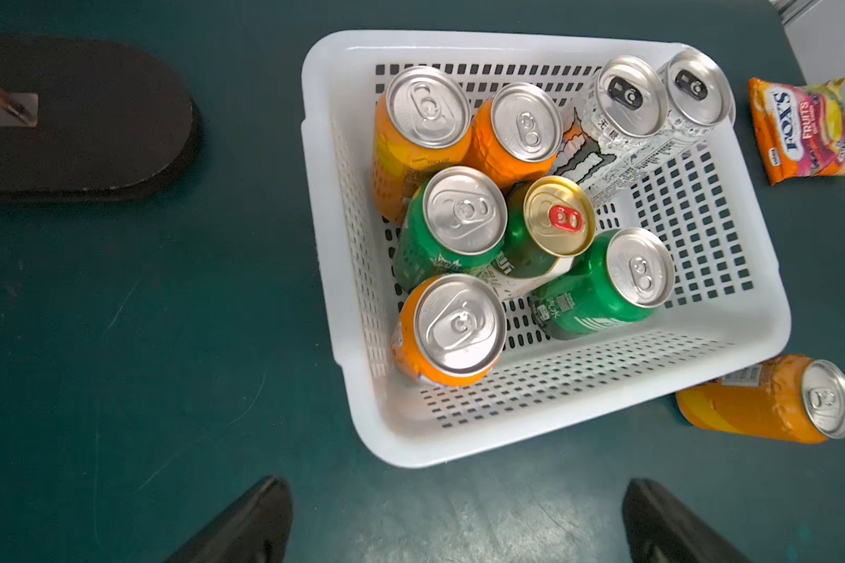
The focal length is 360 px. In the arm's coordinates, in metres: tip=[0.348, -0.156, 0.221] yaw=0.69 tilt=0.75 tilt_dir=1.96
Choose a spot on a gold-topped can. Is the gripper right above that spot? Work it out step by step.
Gold-topped can: at (549, 225)
Going straight down, the gripper lands at: (408, 443)
Error right in the image ≈ 0.087 m
Error up in the image ≈ 0.124 m
Image right, in the arm's axes = (cos(yaw), sin(yaw)) = (cos(0.69), sin(0.69)) = (0.771, 0.637)
Image up, in the arm's axes = (-sin(yaw), cos(yaw)) = (-0.637, 0.771)
Move = error right * image right + error up * image up = 0.087 * (0.771, 0.637) + 0.124 * (-0.637, 0.771) = (-0.012, 0.151) m
New position = tip + move = (0.348, -0.156) + (-0.012, 0.151) = (0.336, -0.005) m
Length of the move = sqrt((-0.012)^2 + 0.151^2) = 0.151 m
Lined up (within 0.02 m)? 0.151 >= 0.02, so no
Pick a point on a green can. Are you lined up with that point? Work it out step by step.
Green can: at (620, 280)
Going straight down, the gripper lands at: (408, 443)
Error right in the image ≈ 0.136 m
Error up in the image ≈ 0.093 m
Image right, in the arm's axes = (cos(yaw), sin(yaw)) = (cos(0.69), sin(0.69)) = (0.771, 0.637)
Image up, in the arm's axes = (-sin(yaw), cos(yaw)) = (-0.637, 0.771)
Move = error right * image right + error up * image up = 0.136 * (0.771, 0.637) + 0.093 * (-0.637, 0.771) = (0.046, 0.158) m
New position = tip + move = (0.348, -0.156) + (0.046, 0.158) = (0.394, 0.002) m
Length of the move = sqrt(0.046^2 + 0.158^2) = 0.165 m
Lined up (within 0.02 m)? 0.165 >= 0.02, so no
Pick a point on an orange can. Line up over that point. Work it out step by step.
Orange can: at (789, 397)
Going straight down, the gripper lands at: (408, 443)
Error right in the image ≈ 0.286 m
Error up in the image ≈ 0.020 m
Image right, in the arm's axes = (cos(yaw), sin(yaw)) = (cos(0.69), sin(0.69)) = (0.771, 0.637)
Image up, in the arm's axes = (-sin(yaw), cos(yaw)) = (-0.637, 0.771)
Move = error right * image right + error up * image up = 0.286 * (0.771, 0.637) + 0.020 * (-0.637, 0.771) = (0.208, 0.198) m
New position = tip + move = (0.348, -0.156) + (0.208, 0.198) = (0.556, 0.042) m
Length of the move = sqrt(0.208^2 + 0.198^2) = 0.287 m
Already lined up (within 0.02 m)? 0.287 >= 0.02, so no
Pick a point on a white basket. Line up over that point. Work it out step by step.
White basket: at (722, 325)
Going straight down, the gripper lands at: (408, 443)
Error right in the image ≈ 0.278 m
Error up in the image ≈ 0.078 m
Image right, in the arm's axes = (cos(yaw), sin(yaw)) = (cos(0.69), sin(0.69)) = (0.771, 0.637)
Image up, in the arm's axes = (-sin(yaw), cos(yaw)) = (-0.637, 0.771)
Move = error right * image right + error up * image up = 0.278 * (0.771, 0.637) + 0.078 * (-0.637, 0.771) = (0.165, 0.237) m
New position = tip + move = (0.348, -0.156) + (0.165, 0.237) = (0.513, 0.081) m
Length of the move = sqrt(0.165^2 + 0.237^2) = 0.289 m
Already lined up (within 0.02 m)? 0.289 >= 0.02, so no
